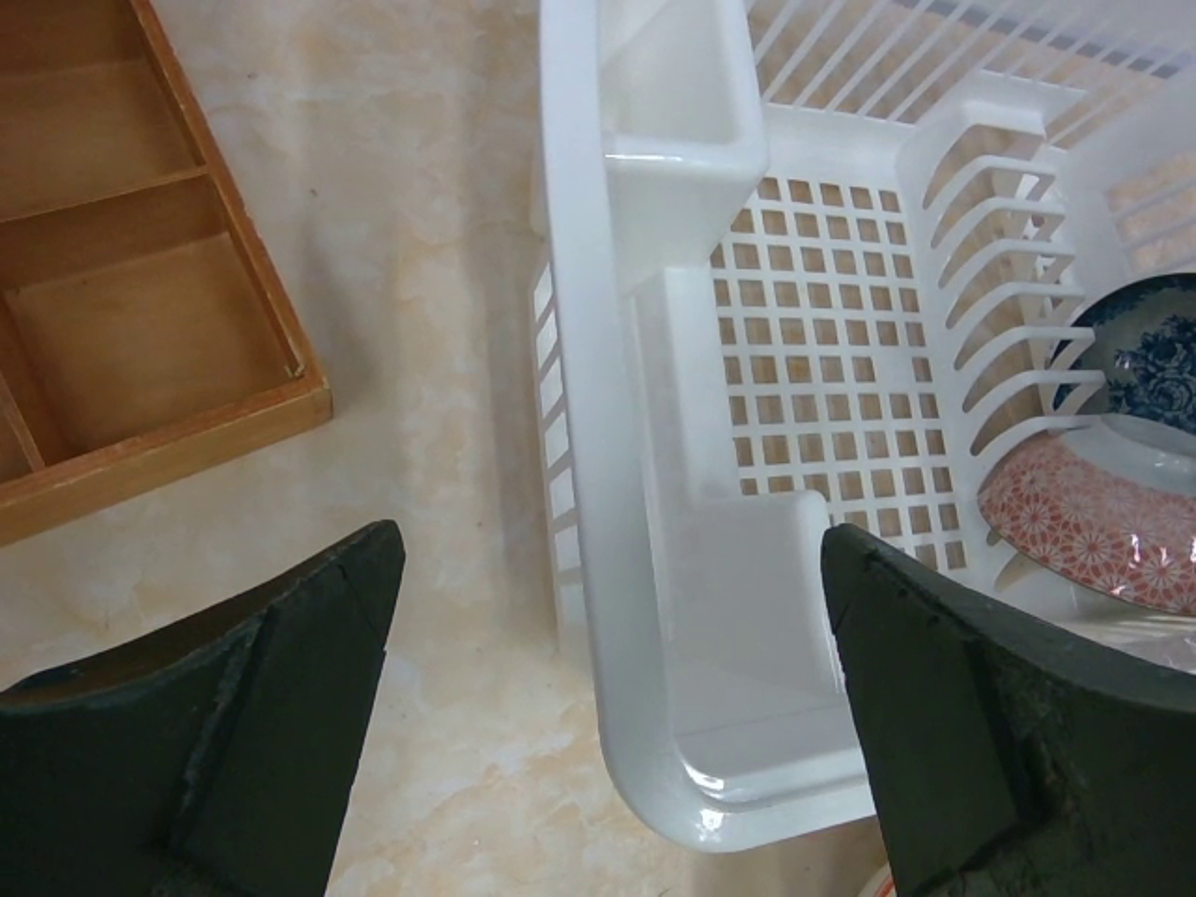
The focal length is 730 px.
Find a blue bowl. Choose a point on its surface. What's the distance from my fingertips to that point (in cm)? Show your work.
Where the fingertips would meet: pixel (612, 543), depth ≈ 14.9 cm
Blue bowl: pixel (1144, 350), depth ≈ 32.7 cm
Forward = object depth − fingertip depth = 32.7 − 14.9 = 17.8 cm
Right of the fingertips ≈ 24.2 cm
Down from the fingertips ≈ -6.4 cm
Total distance = √(forward² + right² + down²) = √(17.8² + 24.2² + (-6.4)²) = 30.7 cm
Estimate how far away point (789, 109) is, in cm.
36.6
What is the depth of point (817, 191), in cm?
39.2
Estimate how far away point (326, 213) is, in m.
0.304
